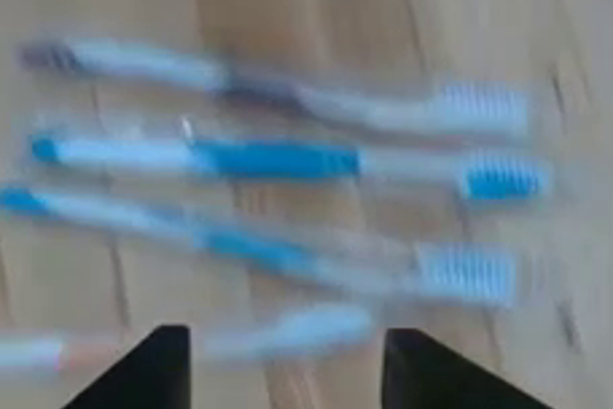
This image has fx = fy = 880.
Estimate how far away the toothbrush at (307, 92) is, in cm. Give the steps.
Real span ~ 19.1 cm
Edge pixels: (22, 58), (531, 120)
Apparent span = sqrt((531 - 22)**2 + (120 - 58)**2) = 513 px
Depth = focal length * real span / apparent span = 880 * 19.1 / 513 = 32.8 cm
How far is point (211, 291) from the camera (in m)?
0.311
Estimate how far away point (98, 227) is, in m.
0.320
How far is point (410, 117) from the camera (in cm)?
31.4
